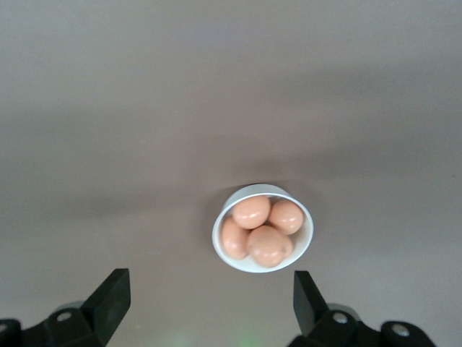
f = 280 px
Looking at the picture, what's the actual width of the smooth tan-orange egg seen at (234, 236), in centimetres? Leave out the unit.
3.2
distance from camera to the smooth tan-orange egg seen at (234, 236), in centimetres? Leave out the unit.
33.3
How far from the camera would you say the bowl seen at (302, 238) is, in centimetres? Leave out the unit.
34.5
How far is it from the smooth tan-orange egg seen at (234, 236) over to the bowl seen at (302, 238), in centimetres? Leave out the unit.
8.4
